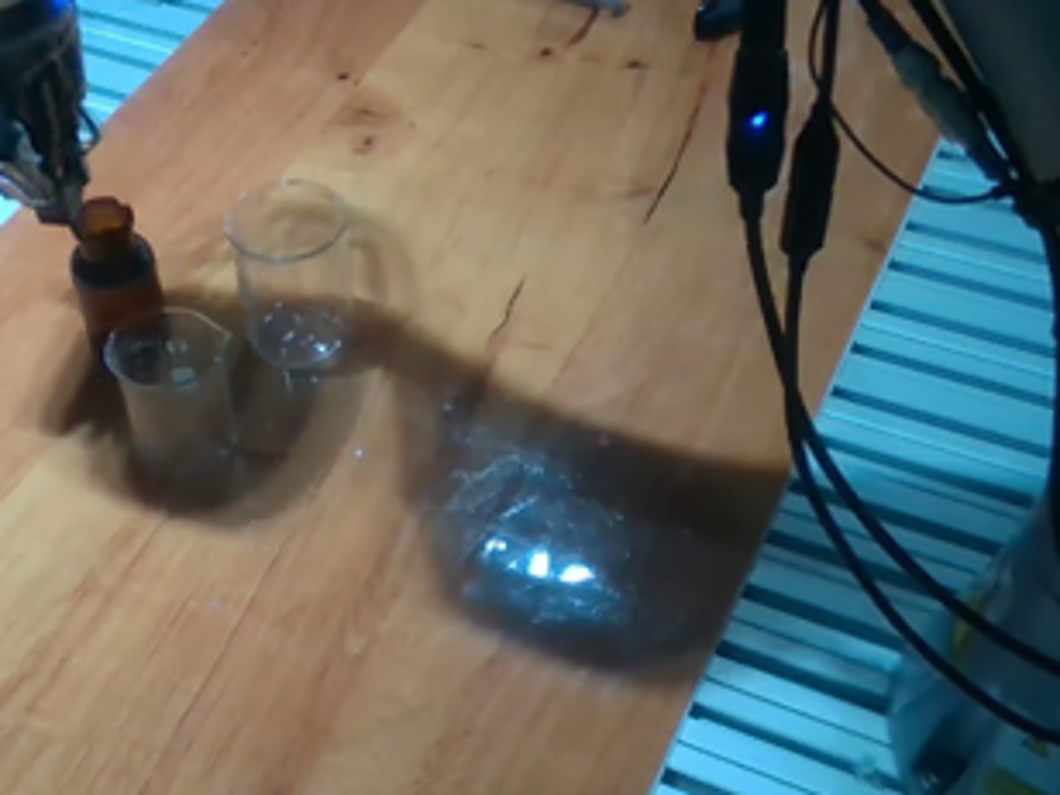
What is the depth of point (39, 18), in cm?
83.0
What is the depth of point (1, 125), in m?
0.860
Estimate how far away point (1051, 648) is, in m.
0.681
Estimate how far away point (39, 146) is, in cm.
90.2
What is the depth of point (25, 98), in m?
0.872
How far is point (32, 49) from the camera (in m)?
0.840
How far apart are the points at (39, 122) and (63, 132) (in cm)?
6.1
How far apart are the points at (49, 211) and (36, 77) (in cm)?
9.0
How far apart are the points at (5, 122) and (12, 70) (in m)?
0.032
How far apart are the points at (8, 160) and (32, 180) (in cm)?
3.2
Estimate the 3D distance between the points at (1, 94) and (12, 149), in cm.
3.0
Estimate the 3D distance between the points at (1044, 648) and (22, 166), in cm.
57.9
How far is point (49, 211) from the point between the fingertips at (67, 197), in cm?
3.5
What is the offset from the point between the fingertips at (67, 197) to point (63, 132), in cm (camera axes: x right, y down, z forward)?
0.3, -3.6, -2.1
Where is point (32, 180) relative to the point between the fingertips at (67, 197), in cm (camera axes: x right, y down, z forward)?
-0.1, 0.5, -8.3
